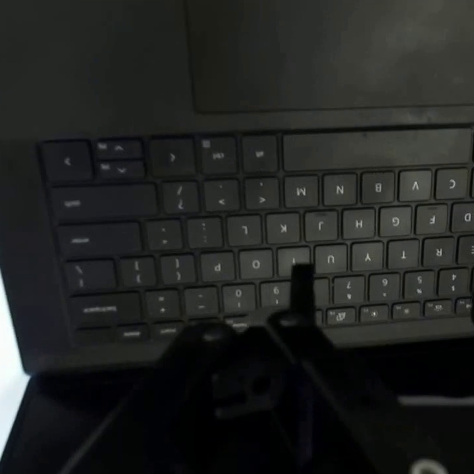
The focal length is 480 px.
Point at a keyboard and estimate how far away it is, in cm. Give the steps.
Pixel: (191, 214)
Edges: (337, 132), (344, 326)
Span in the image = sqrt((344 - 337)^2 + (326 - 132)^2) = 194 px
True span: about 10.0 cm
Depth = focal length * true span / span in the image = 480 * 10.0 / 194 = 24.7 cm
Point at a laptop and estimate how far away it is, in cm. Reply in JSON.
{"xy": [402, 142], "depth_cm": 22.9}
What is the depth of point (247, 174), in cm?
22.5
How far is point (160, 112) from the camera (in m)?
0.212
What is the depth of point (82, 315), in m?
0.235
